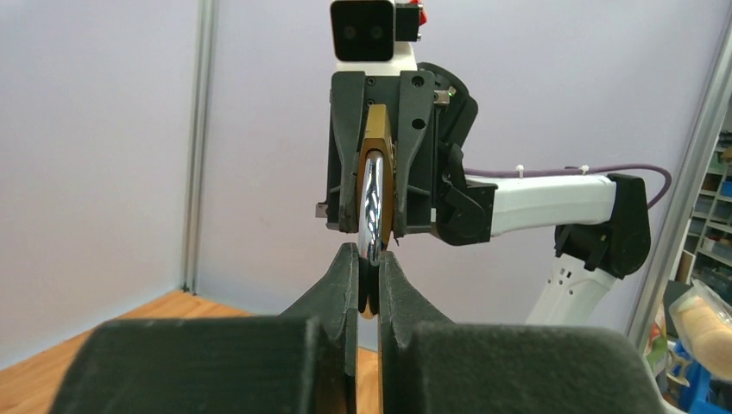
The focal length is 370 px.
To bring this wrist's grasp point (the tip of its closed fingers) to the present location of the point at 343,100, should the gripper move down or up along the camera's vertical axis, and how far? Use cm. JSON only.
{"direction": "up", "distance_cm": 8.4}

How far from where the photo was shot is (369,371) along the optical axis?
726mm

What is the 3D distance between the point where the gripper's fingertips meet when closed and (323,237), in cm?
73.7

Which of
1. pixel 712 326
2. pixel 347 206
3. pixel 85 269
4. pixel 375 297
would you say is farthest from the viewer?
pixel 85 269

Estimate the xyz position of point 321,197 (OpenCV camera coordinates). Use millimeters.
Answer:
(-118, -30, 860)

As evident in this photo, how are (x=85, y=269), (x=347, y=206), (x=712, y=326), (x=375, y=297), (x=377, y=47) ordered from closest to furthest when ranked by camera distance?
(x=375, y=297)
(x=347, y=206)
(x=377, y=47)
(x=712, y=326)
(x=85, y=269)

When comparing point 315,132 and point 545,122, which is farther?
point 315,132

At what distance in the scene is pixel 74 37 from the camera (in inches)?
23.55

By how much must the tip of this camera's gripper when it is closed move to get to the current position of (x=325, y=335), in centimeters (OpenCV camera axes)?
(-0.4, -0.5, -10.8)

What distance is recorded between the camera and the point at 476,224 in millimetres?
348

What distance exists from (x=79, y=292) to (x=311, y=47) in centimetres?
66.9

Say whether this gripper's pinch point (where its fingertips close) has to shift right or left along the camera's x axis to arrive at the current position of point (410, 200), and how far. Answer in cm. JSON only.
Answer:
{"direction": "right", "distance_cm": 2.4}

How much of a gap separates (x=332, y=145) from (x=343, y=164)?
0.161 feet

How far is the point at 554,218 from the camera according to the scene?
0.400 meters

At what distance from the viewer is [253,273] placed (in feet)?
3.083

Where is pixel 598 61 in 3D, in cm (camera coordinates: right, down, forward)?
(40.4, -26.7, 65.9)

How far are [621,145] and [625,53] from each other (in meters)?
0.160

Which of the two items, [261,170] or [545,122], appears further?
[261,170]

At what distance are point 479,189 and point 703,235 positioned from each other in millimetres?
5551

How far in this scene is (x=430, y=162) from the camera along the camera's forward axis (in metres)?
0.231

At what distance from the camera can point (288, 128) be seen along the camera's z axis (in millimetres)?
852

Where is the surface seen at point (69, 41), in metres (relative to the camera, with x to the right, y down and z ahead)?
(-0.487, -0.272, 0.592)

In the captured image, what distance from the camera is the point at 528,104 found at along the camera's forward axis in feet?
2.302

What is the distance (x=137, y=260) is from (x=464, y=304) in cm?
72.7

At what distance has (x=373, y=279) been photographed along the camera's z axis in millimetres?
120

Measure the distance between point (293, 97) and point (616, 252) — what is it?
0.686m

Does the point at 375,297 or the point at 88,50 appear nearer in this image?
the point at 375,297
